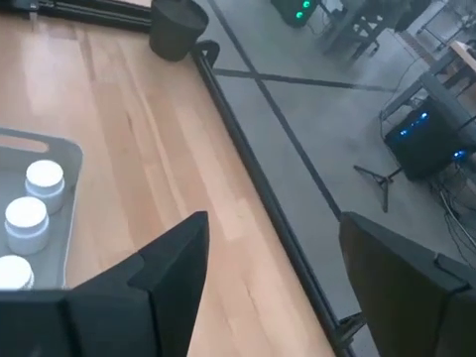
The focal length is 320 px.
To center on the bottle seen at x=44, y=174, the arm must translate left.
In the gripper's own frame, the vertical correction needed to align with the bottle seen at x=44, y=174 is 7 cm down.
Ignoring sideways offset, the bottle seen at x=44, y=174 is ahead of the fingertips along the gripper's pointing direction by 24 cm.
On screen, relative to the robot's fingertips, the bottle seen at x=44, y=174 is higher.
